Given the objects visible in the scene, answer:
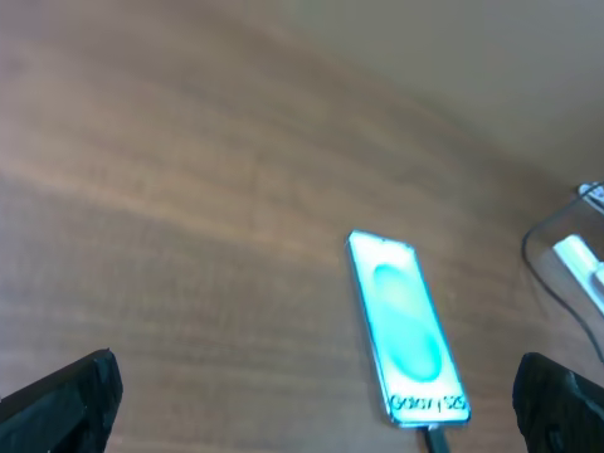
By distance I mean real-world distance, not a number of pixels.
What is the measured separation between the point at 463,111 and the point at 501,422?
514 mm

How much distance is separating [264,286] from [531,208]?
20.27 inches

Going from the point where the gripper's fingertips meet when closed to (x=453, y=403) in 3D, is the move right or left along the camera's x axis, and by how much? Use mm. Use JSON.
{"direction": "right", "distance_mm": 97}

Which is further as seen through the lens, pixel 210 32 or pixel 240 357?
pixel 210 32

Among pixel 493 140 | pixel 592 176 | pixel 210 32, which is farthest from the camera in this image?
pixel 592 176

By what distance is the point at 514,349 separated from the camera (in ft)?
1.161

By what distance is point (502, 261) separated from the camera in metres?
0.449

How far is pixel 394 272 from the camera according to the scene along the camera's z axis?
32.1cm

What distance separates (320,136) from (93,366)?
0.352 metres

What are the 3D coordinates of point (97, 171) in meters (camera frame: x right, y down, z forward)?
(-0.122, -0.033, 0.250)

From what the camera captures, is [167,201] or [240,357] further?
[167,201]

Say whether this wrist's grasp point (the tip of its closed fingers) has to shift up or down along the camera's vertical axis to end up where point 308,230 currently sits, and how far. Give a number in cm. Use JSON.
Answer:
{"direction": "up", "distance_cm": 3.1}

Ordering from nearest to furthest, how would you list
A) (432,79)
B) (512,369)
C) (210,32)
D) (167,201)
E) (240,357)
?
1. (240,357)
2. (167,201)
3. (512,369)
4. (210,32)
5. (432,79)

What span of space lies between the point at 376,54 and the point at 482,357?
1.444ft

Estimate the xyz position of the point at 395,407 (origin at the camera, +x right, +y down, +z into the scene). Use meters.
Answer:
(0.057, 0.109, 0.242)

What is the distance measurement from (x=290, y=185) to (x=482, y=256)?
0.235 meters

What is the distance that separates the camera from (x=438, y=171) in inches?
19.98

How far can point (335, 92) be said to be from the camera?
49.8cm

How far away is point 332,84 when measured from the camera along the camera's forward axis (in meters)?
0.509

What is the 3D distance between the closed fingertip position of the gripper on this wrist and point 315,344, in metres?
0.161

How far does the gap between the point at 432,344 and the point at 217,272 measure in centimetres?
16.2

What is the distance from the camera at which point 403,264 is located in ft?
1.090

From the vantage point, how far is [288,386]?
0.736 feet

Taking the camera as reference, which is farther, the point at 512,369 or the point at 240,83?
the point at 240,83

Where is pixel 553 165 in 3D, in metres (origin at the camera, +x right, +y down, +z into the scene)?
(0.486, -0.118, 0.759)

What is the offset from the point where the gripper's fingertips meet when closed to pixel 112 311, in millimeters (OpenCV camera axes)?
(-97, 8, 109)

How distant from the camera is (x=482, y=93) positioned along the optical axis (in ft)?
2.089
